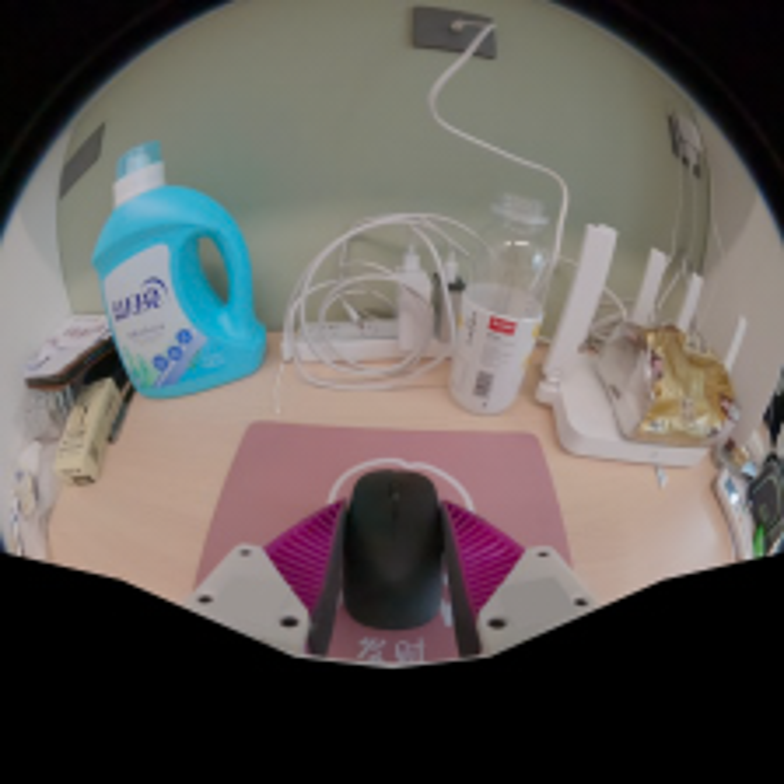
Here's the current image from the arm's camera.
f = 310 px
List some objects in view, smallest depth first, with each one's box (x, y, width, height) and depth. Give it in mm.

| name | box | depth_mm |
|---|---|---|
| clear plastic bottle | [452, 192, 98, 221] | 203 |
| pink mouse pad | [196, 424, 374, 241] | 219 |
| small white bottle | [396, 245, 38, 109] | 252 |
| coiled white cable | [284, 214, 202, 174] | 285 |
| white power strip | [284, 318, 164, 42] | 313 |

